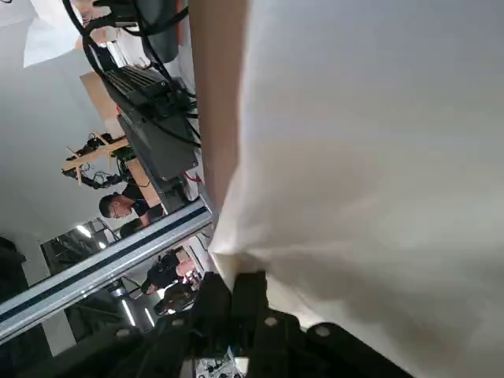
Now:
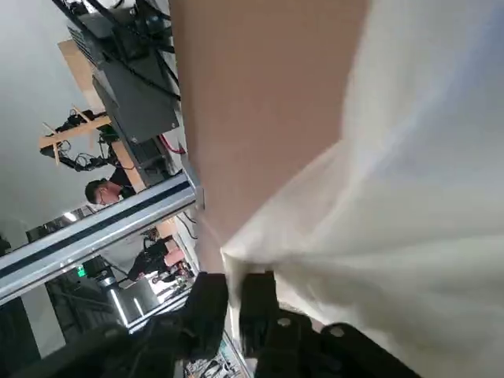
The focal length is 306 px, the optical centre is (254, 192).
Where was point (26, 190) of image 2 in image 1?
[40, 204]
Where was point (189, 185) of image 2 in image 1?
[206, 210]
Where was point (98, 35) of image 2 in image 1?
[135, 103]
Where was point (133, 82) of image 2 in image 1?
[163, 135]
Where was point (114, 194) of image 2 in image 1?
[126, 207]
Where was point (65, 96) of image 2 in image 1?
[78, 114]
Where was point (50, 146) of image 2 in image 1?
[73, 169]
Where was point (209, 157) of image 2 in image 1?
[224, 193]
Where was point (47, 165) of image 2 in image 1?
[60, 180]
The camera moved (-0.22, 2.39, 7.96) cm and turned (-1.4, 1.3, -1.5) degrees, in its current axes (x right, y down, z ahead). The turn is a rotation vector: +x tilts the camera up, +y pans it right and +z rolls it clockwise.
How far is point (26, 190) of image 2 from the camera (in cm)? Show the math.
Same point in image 1: (40, 204)
Lens distortion: small
Corrected for the turn = (40, 204) rotated by (1.4, -1.3, 1.5) degrees = (29, 191)
Shift in x = 29 - 26 = 3 px, too small to triangulate
Depth ≈ 450.1 cm
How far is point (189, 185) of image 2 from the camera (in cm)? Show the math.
Same point in image 1: (206, 210)
Lens distortion: small
Corrected for the turn = (206, 210) rotated by (1.4, -1.3, 1.5) degrees = (199, 201)
Shift in y = 201 - 185 = 16 px
Pixels from centre = 201 - 192 = 9 px
Depth = (focal length · move down - pixels from centre · move ahead) / shift = (306 · 2.39 - 9 · 7.96) / 16 = (731.34 - 71.64) / 16 = 659.7 / 16 = 41.2 cm
